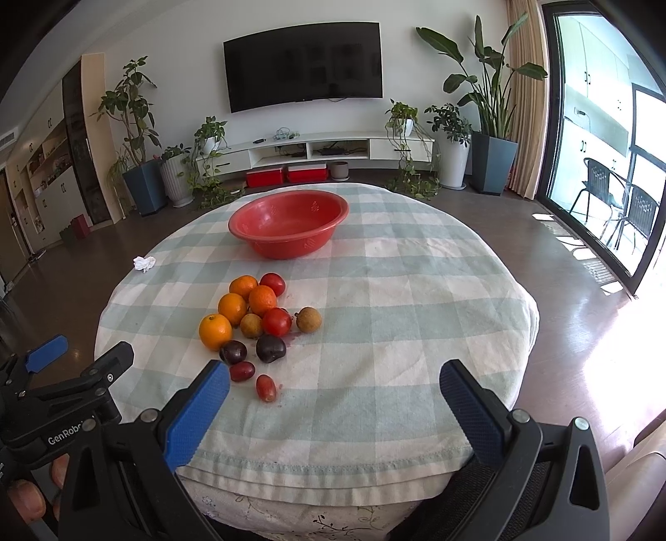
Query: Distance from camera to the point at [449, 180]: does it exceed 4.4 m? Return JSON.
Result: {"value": false}
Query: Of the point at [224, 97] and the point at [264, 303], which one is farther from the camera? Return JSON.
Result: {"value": "point at [224, 97]"}
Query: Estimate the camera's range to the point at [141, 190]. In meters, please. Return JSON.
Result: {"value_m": 1.9}
